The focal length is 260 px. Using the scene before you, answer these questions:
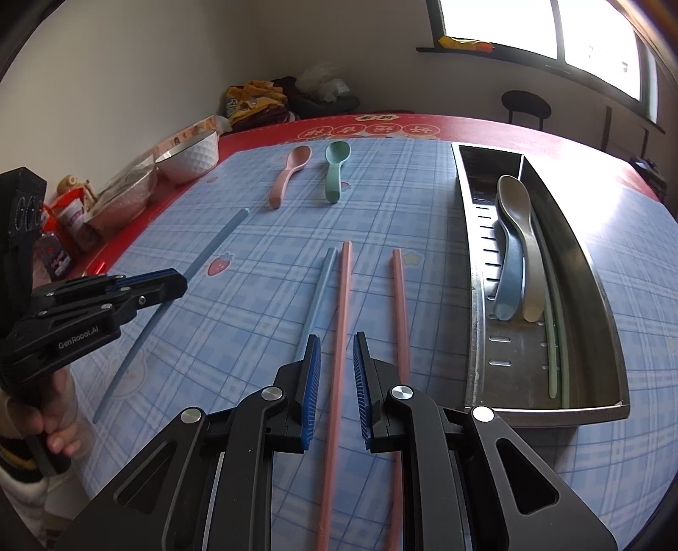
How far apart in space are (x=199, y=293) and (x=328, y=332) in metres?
0.13

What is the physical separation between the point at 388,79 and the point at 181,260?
4.076 ft

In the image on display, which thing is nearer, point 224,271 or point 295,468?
point 295,468

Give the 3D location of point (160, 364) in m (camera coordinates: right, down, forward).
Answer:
(-0.138, 0.065, 0.167)

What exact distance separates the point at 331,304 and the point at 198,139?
55.8 cm

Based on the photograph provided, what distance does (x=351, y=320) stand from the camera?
0.17m

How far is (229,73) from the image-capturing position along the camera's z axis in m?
0.82

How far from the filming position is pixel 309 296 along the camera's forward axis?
0.616 feet

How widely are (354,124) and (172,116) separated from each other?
27.64 inches

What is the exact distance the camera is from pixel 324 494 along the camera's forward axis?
3.78 inches

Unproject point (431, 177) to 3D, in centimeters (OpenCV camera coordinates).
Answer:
(11.3, -12.1, 27.5)

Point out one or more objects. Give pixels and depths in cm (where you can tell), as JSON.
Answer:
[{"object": "blue spoon", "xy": [511, 271], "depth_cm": 14.4}, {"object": "metal tray", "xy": [593, 280]}, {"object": "pink chopstick", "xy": [341, 322], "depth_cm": 16.1}, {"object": "beige spoon", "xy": [526, 237], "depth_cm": 15.4}]

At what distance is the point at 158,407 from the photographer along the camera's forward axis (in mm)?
141

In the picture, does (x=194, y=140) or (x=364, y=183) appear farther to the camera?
(x=194, y=140)

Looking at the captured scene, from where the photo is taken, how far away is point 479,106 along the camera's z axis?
884mm

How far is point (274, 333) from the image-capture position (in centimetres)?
17.1

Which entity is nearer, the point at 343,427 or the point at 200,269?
the point at 343,427

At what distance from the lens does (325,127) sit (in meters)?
0.51
